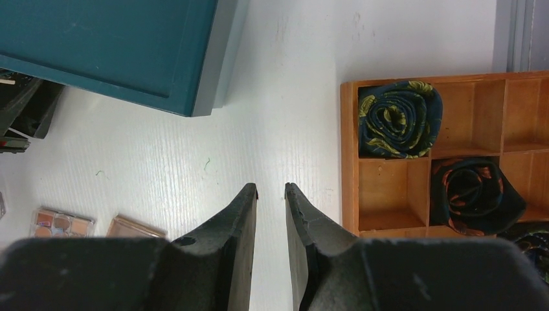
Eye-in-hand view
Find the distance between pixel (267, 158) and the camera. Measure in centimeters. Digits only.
35.3

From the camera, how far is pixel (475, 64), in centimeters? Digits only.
34.5

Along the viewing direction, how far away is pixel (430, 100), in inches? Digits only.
11.5

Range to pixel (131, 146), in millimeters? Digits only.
344

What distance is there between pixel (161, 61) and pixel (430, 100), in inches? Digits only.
10.4

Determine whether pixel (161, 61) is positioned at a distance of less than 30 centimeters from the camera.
yes

